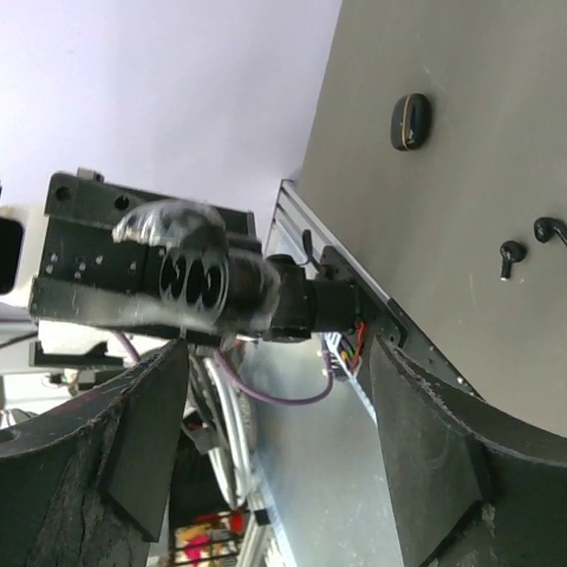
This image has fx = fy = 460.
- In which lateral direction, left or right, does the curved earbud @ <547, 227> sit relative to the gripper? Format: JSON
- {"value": "right"}
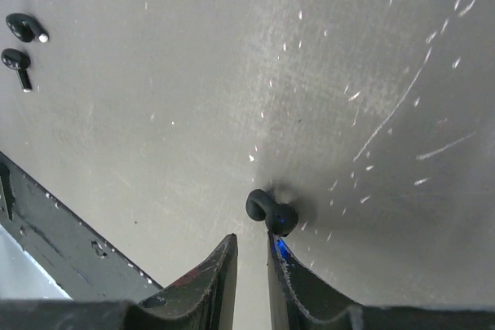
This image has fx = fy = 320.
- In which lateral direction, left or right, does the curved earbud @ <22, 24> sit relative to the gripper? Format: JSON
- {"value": "left"}
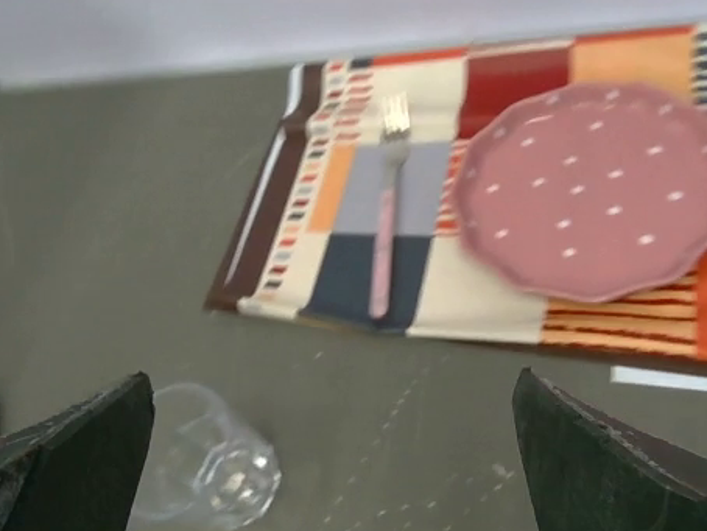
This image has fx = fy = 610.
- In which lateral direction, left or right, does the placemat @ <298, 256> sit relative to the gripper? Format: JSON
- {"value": "left"}
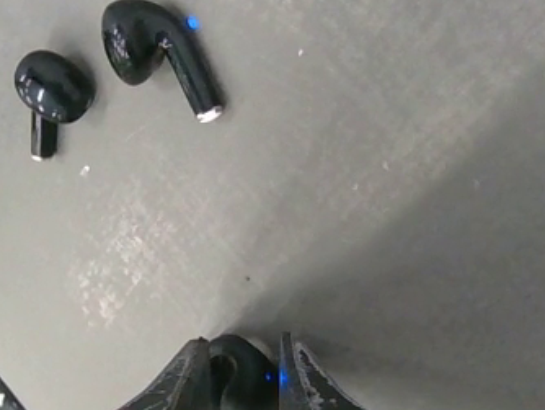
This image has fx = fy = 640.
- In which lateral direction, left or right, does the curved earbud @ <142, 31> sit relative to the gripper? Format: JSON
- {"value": "left"}
